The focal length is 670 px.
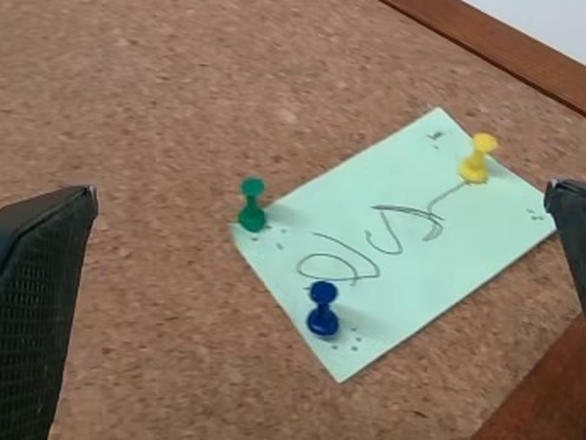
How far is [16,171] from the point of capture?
0.618 feet

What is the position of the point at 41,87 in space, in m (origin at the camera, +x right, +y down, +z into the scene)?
(-0.082, -0.043, 0.208)

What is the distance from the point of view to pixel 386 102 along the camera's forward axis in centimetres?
20.5

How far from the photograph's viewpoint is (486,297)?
168 millimetres

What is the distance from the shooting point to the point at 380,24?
22.6 centimetres

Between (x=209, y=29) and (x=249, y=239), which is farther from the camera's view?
(x=209, y=29)

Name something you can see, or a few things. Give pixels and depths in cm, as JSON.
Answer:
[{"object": "green note", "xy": [400, 237], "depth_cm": 17.6}, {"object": "yellow pushpin", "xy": [478, 156], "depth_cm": 18.1}]

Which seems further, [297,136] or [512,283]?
[297,136]

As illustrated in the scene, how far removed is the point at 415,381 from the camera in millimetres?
155

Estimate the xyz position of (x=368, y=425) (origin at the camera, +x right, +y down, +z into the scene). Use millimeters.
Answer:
(16, 44, 150)

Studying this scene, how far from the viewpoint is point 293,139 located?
0.643 ft

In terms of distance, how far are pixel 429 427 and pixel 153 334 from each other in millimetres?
66

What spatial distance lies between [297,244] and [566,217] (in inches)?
3.36

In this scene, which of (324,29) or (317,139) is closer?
(317,139)

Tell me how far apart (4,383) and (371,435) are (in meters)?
0.098

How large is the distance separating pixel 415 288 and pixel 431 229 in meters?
0.018

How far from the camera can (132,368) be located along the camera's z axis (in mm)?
156

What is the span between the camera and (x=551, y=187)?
102 millimetres
